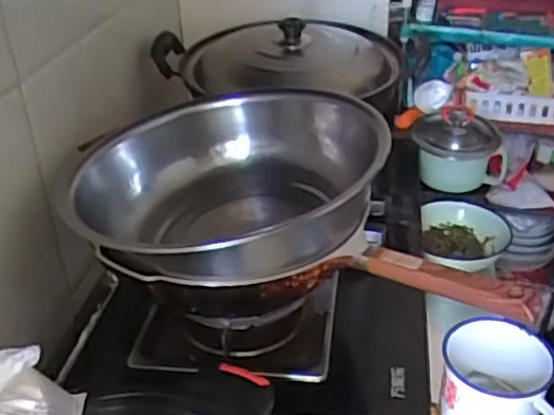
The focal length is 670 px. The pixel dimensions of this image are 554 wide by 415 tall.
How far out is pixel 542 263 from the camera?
57.03 inches

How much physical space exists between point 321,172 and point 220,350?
0.820 ft

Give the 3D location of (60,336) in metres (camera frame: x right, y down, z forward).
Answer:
(-0.287, 0.174, 0.943)

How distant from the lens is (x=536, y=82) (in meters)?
1.27

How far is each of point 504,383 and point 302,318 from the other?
0.27 m

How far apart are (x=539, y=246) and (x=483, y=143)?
1.296ft

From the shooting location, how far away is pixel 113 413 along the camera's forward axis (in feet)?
2.15

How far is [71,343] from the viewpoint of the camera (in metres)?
0.98

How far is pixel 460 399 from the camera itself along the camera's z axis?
725mm

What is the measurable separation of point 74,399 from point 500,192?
966 mm

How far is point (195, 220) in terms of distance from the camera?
86.1cm

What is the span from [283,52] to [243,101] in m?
0.19

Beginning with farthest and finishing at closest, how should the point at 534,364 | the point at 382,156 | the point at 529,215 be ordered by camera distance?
the point at 529,215 > the point at 534,364 > the point at 382,156

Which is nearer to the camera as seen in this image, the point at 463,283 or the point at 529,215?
the point at 463,283

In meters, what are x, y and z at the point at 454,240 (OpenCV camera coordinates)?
(0.289, 0.053, 1.061)

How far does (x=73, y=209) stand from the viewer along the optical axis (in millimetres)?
689

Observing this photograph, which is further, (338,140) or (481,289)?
(338,140)

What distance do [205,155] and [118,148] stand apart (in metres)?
0.12

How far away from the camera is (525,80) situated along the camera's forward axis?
1199 millimetres

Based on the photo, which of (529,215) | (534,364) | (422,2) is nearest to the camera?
(534,364)

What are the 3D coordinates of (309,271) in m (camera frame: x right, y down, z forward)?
(0.034, 0.066, 0.686)

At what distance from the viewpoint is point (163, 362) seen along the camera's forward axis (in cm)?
79.3

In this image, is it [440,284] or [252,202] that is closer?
[440,284]
